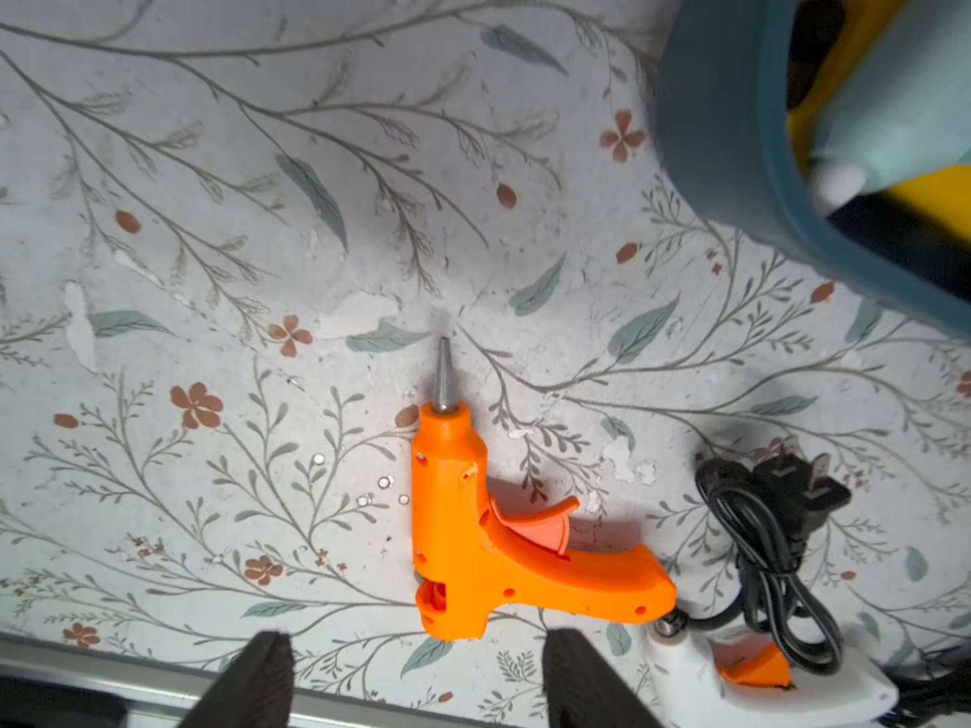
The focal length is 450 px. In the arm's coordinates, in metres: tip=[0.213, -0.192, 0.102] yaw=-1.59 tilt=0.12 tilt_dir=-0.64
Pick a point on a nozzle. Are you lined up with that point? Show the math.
Nozzle: at (444, 378)
Where the gripper would land: (426, 459)
Error right in the image ~ 0.008 m
Error up in the image ~ 0.025 m
Image right, in the arm's axes = (cos(yaw), sin(yaw)) = (cos(-1.59), sin(-1.59)) = (-0.019, -1.000)
Image up, in the arm's axes = (-sin(yaw), cos(yaw)) = (1.000, -0.019)
Move = error right * image right + error up * image up = 0.008 * (-0.019, -1.000) + 0.025 * (1.000, -0.019) = (0.025, -0.008) m
Goal = tip + move = (0.213, -0.192) + (0.025, -0.008) = (0.238, -0.200) m
Length of the move = sqrt(0.025**2 + (-0.008)**2) = 0.026 m
Lined up (within 0.02 m)? 0.026 >= 0.02, so no
